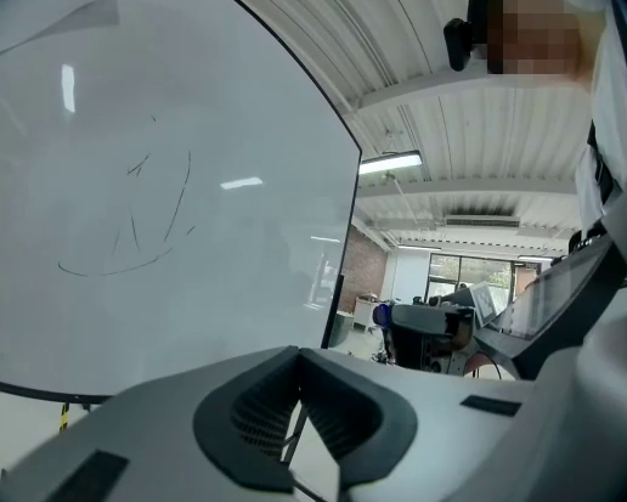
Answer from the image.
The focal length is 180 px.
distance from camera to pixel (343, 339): 346 centimetres.
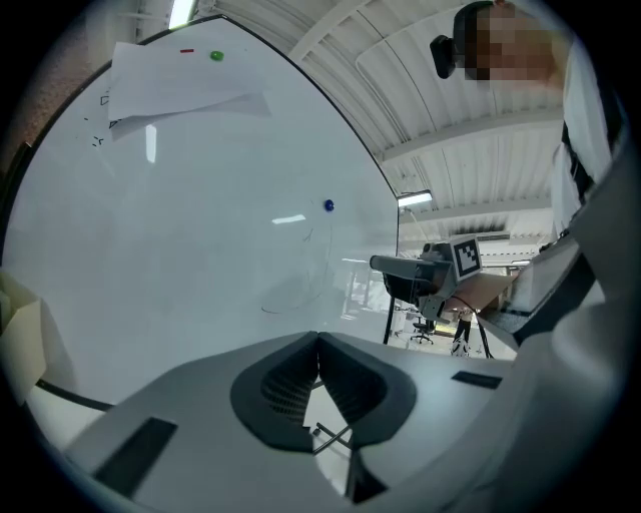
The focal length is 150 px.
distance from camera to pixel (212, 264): 21 centimetres.
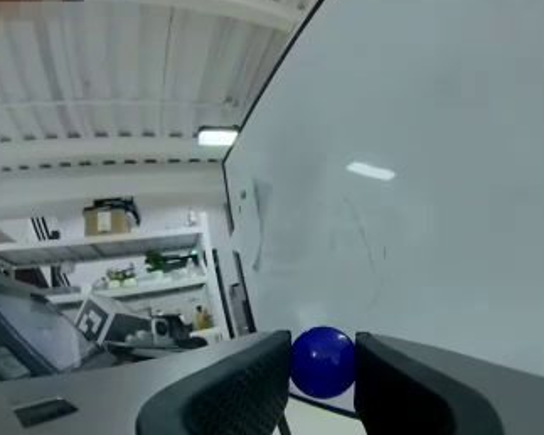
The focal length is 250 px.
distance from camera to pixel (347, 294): 49 centimetres.
